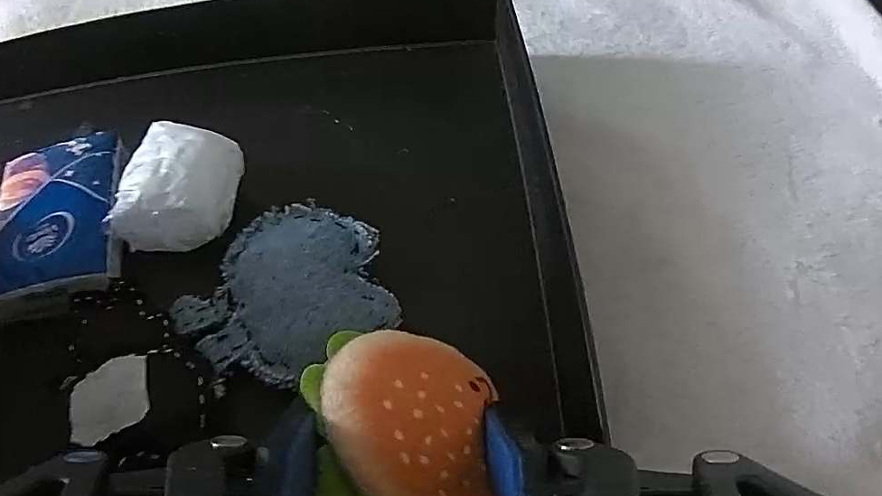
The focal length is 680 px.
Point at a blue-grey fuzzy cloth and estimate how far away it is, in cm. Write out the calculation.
Location: (295, 297)
Endpoints: (197, 350), (378, 240)
Span in the image = √((378 - 197)² + (350 - 240)²) = 212 px
True span ≈ 5.9 cm
Depth = focal length · true span / span in the image = 680 · 5.9 / 212 = 18.9 cm
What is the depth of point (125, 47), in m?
0.247
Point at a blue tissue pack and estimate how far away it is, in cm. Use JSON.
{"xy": [51, 216], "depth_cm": 19.2}
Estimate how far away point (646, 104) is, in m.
0.235
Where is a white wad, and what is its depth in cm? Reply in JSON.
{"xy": [178, 189], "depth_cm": 18.7}
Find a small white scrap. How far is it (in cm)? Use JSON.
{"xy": [110, 401], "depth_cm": 15.9}
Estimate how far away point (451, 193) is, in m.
0.211
